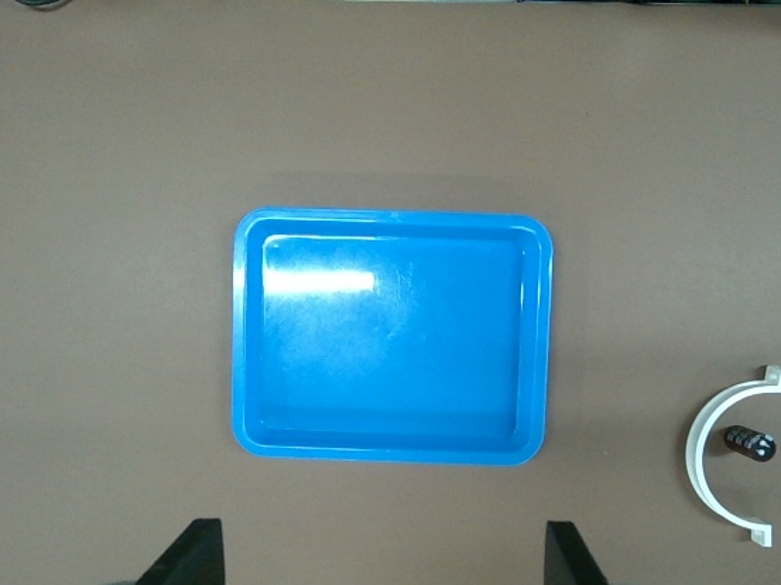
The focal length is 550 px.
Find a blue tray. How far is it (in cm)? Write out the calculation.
Location: (393, 328)
Endpoints: (234, 330), (549, 341)
Size in the image = sqrt((549 - 234)^2 + (341 - 330)^2) = 315 px
Real size: about 33.4 cm
Distance from the camera = focal length * real size / size in the image = 550 * 33.4 / 315 = 58.3 cm
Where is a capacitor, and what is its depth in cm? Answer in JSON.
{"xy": [757, 445], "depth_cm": 56.0}
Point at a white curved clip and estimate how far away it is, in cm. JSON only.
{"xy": [773, 382], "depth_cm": 58.5}
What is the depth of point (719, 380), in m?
0.607
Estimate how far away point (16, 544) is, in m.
0.622
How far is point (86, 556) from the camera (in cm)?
62.3
